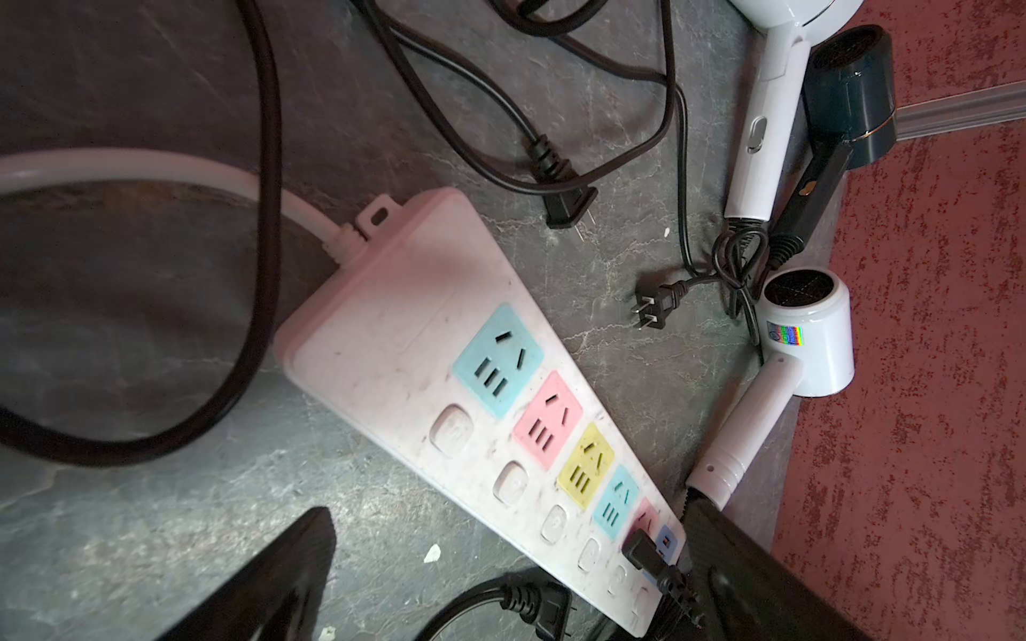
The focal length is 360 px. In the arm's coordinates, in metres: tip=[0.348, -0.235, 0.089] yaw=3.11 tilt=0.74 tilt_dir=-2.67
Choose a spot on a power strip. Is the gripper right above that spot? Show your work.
Power strip: pixel (422, 343)
Going straight down, the gripper lands at: (432, 453)
Gap right in the image ≈ -0.003 m
Gap up in the image ≈ 0.038 m
Image right, in the arm's axes = (cos(yaw), sin(yaw)) = (cos(3.11), sin(3.11)) = (-1.000, 0.032)
Image up, in the arm's axes = (-sin(yaw), cos(yaw)) = (-0.032, -1.000)
Move = gap right × image right + gap up × image up = -0.003 × (-1.000, 0.032) + 0.038 × (-0.032, -1.000) = (0.002, -0.038) m
New position = tip + move = (0.348, -0.235) + (0.002, -0.038) = (0.350, -0.273) m
Length of the move = √(0.002² + (-0.038)²) = 0.038 m
Lined up (within 0.02 m)? 0.038 ≥ 0.02, so no
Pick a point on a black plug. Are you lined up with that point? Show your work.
Black plug: pixel (539, 602)
Going straight down, the gripper lands at: (432, 453)
Gap right in the image ≈ 0.072 m
Gap up in the image ≈ -0.116 m
Image right, in the arm's axes = (cos(yaw), sin(yaw)) = (cos(3.11), sin(3.11)) = (-1.000, 0.032)
Image up, in the arm's axes = (-sin(yaw), cos(yaw)) = (-0.032, -1.000)
Move = gap right × image right + gap up × image up = 0.072 × (-1.000, 0.032) + (-0.116) × (-0.032, -1.000) = (-0.068, 0.118) m
New position = tip + move = (0.348, -0.235) + (-0.068, 0.118) = (0.280, -0.117) m
Length of the move = √((-0.068)² + 0.118²) = 0.136 m
Lined up (within 0.02 m)? 0.136 ≥ 0.02, so no
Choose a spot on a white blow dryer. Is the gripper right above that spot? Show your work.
White blow dryer: pixel (803, 305)
Going straight down, the gripper lands at: (432, 453)
Gap right in the image ≈ 0.359 m
Gap up in the image ≈ 0.027 m
Image right, in the arm's axes = (cos(yaw), sin(yaw)) = (cos(3.11), sin(3.11)) = (-1.000, 0.032)
Image up, in the arm's axes = (-sin(yaw), cos(yaw)) = (-0.032, -1.000)
Move = gap right × image right + gap up × image up = 0.359 × (-1.000, 0.032) + 0.027 × (-0.032, -1.000) = (-0.360, -0.016) m
New position = tip + move = (0.348, -0.235) + (-0.360, -0.016) = (-0.012, -0.251) m
Length of the move = √((-0.360)² + (-0.016)²) = 0.360 m
Lined up (within 0.02 m)? 0.360 ≥ 0.02, so no
